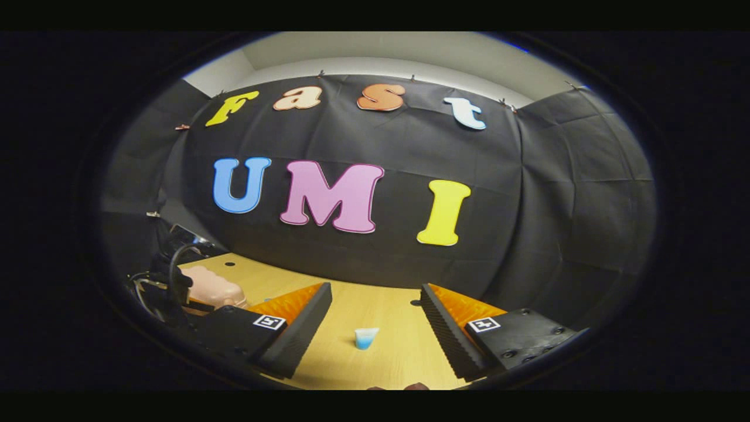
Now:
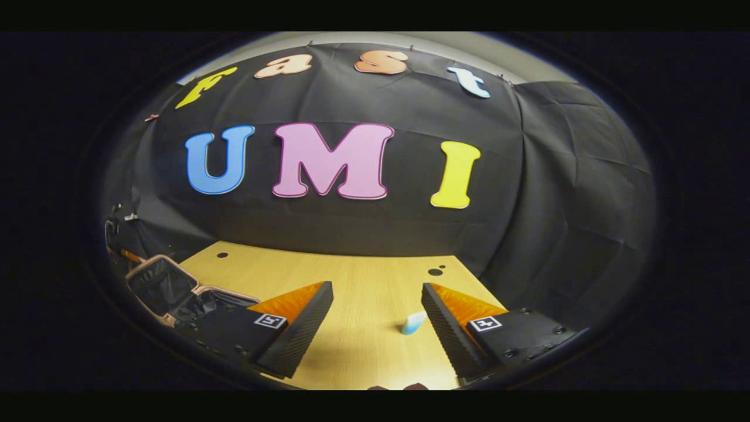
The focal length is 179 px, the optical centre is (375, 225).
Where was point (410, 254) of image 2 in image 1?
[397, 286]
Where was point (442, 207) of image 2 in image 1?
[429, 244]
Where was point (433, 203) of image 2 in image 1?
[420, 239]
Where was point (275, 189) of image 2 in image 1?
[282, 216]
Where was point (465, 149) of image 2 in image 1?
[454, 187]
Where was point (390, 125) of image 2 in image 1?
[382, 166]
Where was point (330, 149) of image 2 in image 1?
[329, 186]
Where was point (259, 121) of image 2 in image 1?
[275, 155]
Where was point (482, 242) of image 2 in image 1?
[472, 279]
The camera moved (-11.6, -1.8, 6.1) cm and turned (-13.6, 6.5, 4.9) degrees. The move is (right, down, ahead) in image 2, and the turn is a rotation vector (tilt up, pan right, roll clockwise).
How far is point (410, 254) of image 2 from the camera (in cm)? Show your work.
Match in image 1: (397, 286)
Lens distortion: too large to triangulate
Depth ≈ 70.5 cm
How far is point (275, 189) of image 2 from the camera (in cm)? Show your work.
Match in image 1: (282, 216)
Lens distortion: too large to triangulate
Depth ≈ 51.0 cm
